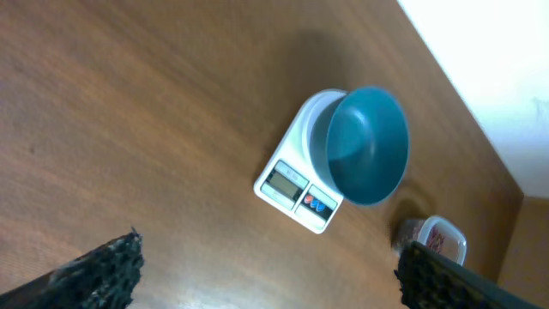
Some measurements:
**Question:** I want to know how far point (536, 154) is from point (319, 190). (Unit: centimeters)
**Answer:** approx 69.1 centimeters

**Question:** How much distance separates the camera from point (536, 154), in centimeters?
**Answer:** It's about 73.7 centimeters away.

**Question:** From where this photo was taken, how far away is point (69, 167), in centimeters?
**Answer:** The camera is 30.5 centimeters from point (69, 167).

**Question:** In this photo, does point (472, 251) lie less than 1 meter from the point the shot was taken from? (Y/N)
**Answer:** Y.

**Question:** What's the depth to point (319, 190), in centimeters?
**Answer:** Maybe 45.3 centimeters.

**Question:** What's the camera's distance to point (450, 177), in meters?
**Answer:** Close to 0.688 meters.

